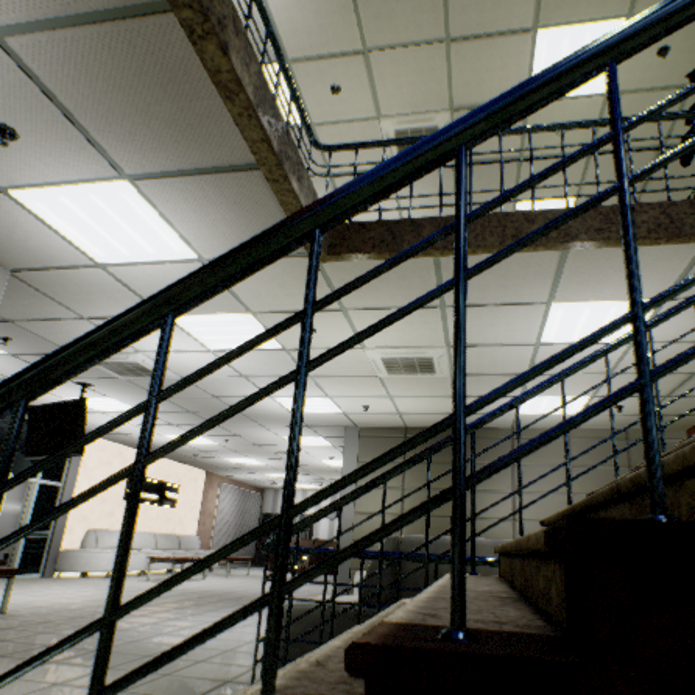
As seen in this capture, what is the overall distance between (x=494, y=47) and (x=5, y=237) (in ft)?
18.4

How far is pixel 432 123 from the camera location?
7.28 metres

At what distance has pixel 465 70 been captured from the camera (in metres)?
6.55

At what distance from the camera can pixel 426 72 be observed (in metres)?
6.64

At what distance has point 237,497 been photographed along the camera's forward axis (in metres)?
19.6

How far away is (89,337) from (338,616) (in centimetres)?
263

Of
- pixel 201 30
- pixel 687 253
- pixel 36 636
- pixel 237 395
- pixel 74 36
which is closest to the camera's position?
pixel 201 30

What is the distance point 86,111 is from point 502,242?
110 inches

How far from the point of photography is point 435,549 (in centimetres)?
335

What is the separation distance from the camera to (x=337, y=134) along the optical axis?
7.73 metres

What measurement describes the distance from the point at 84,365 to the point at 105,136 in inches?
108

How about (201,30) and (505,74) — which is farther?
(505,74)

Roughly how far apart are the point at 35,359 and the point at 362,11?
6214 millimetres

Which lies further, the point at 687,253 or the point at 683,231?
the point at 687,253

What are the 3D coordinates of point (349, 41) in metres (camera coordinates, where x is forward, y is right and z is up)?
(6.38, 0.06, 3.63)

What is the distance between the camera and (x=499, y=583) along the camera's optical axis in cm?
210

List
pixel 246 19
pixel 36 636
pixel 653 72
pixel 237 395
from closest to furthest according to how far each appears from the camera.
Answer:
pixel 246 19, pixel 36 636, pixel 653 72, pixel 237 395

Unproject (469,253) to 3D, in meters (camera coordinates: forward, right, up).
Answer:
(3.87, 0.96, 0.70)

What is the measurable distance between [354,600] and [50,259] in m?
3.93

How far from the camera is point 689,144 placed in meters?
0.90

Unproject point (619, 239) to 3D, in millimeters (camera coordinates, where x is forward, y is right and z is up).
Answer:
(3539, 1965, 761)

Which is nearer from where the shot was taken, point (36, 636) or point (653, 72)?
point (36, 636)

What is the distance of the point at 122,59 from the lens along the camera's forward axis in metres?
2.77
